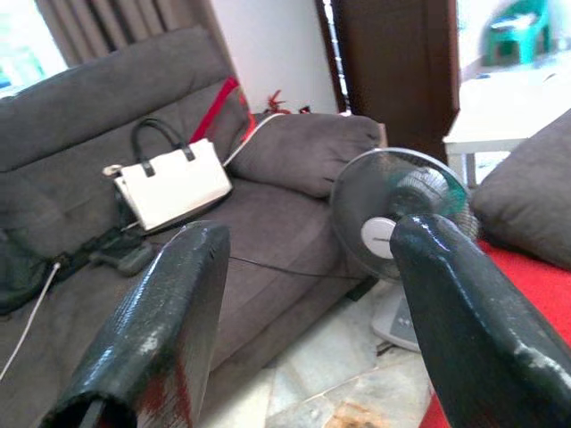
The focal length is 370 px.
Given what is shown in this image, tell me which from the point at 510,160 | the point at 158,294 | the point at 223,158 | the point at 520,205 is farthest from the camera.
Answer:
the point at 223,158

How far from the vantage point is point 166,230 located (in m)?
0.983

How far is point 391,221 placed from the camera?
2.546ft

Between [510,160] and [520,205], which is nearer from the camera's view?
[520,205]

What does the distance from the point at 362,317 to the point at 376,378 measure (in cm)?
21.4

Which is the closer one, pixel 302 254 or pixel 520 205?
pixel 520 205

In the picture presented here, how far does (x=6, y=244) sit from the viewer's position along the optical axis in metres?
0.979

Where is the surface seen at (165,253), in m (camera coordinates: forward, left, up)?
(0.077, 0.026, -0.009)

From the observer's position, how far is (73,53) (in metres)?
1.333

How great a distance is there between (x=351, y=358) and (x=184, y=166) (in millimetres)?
747

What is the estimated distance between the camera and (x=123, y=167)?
1.024 m

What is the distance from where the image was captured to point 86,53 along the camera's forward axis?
53.49 inches

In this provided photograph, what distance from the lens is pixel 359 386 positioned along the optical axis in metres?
0.957

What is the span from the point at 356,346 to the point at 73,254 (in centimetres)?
85.7

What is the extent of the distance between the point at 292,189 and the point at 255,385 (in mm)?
580

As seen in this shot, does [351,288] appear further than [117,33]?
No

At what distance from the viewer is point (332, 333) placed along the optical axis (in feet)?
3.708

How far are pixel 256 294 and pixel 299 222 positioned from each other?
21.3cm

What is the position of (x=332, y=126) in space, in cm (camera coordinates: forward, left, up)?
(100.3, -12.1, 23.5)

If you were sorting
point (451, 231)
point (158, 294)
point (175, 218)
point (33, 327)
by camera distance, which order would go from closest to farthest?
point (158, 294) → point (451, 231) → point (33, 327) → point (175, 218)

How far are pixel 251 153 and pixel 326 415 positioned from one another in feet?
2.597

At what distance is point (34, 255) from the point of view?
3.296ft

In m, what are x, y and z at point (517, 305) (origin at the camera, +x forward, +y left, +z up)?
(0.061, -0.039, -0.016)
